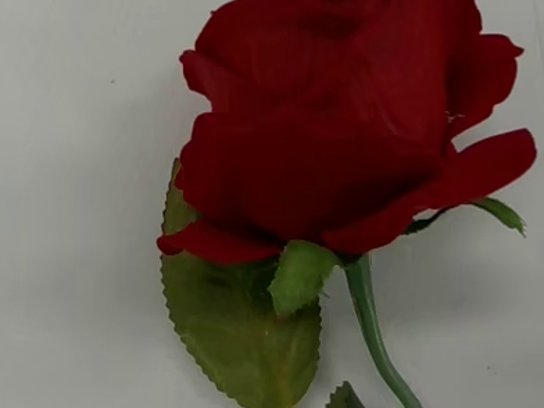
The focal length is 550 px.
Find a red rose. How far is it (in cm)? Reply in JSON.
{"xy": [346, 113], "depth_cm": 11.0}
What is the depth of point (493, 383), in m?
0.168
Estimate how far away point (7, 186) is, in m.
0.168
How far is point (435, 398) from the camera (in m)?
0.166
